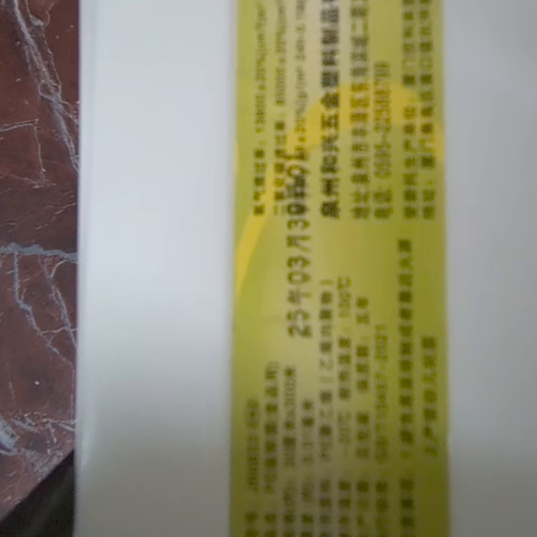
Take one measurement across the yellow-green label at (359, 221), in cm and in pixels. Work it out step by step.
True size ≈ 3.0 cm
Edge pixels: (235, 221), (443, 221)
Apparent size = 443 − 235 = 208 px
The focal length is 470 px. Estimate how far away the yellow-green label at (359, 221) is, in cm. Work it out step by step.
Depth = focal length × true size ÷ apparent size = 470 × 3.0 ÷ 208 = 6.8 cm
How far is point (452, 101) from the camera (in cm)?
6.7
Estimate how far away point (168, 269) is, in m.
0.07
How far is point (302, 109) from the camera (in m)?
0.07
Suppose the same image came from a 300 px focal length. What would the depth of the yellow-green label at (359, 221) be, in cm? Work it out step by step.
Depth = focal length × true size ÷ apparent size = 300 × 3.0 ÷ 208 = 4.3 cm
